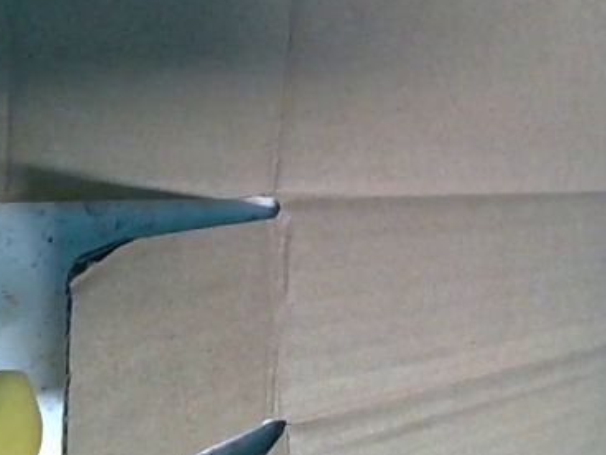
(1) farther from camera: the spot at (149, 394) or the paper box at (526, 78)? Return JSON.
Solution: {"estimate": "paper box at (526, 78)"}
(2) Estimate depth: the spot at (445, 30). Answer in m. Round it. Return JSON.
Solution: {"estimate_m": 0.15}
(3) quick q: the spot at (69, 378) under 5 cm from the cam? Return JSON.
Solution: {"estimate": false}
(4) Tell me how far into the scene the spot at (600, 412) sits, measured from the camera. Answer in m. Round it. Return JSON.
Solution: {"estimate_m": 0.22}
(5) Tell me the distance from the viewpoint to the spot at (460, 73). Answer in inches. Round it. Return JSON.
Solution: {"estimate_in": 6}
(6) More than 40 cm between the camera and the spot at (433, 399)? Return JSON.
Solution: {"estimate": false}
